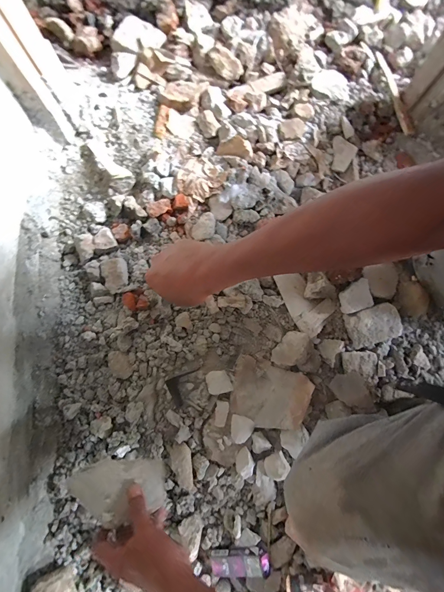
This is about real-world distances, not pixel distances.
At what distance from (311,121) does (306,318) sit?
1.567ft

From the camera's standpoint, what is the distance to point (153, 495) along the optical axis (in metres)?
0.452

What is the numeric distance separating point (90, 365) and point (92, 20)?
902 millimetres

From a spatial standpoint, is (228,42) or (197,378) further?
(228,42)

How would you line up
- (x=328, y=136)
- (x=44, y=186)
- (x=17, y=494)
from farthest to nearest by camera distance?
(x=328, y=136) → (x=44, y=186) → (x=17, y=494)

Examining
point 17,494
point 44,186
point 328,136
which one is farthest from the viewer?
point 328,136

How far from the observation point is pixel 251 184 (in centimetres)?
69.7

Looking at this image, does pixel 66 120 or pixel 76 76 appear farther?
pixel 76 76

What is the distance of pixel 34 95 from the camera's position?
568mm

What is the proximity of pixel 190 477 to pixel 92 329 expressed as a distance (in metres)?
0.356

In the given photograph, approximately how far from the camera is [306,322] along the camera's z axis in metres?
0.655

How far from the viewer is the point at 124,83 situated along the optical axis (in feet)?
2.520

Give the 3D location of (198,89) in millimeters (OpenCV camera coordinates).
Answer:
(-59, -515, 752)

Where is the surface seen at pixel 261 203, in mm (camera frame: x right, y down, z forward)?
(89, -209, 685)

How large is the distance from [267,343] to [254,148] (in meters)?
0.458

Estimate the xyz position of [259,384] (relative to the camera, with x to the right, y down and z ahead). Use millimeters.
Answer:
(79, 187, 642)

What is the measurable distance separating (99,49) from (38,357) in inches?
31.80

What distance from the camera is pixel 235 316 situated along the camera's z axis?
2.190 ft

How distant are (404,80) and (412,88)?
3.40 inches

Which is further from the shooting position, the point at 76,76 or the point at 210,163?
the point at 76,76

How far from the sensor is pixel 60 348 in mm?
622

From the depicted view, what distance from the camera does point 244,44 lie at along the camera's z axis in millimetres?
759

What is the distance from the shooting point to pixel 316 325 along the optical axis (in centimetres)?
65.8
